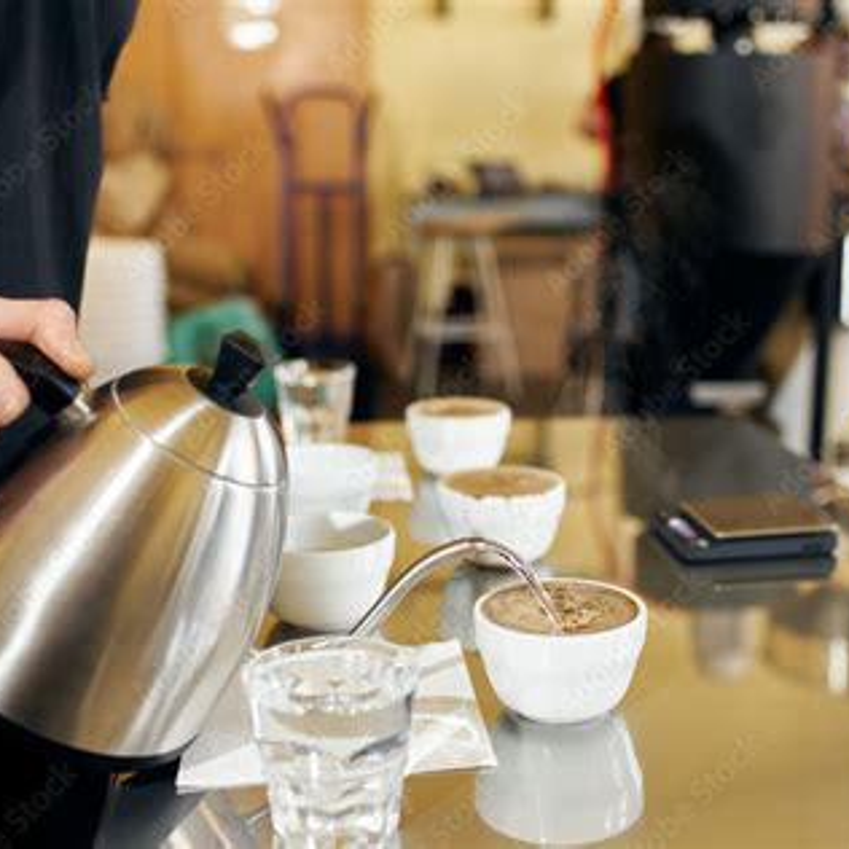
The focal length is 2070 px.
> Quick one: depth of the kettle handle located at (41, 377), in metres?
1.096 metres
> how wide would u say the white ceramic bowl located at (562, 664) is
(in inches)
3.4 inches
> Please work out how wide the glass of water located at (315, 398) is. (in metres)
0.068 metres
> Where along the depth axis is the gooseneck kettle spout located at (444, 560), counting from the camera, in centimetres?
124.1 centimetres
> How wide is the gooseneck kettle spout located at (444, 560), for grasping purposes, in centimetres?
1.1 centimetres
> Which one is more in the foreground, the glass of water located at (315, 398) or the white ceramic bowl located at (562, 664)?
The white ceramic bowl
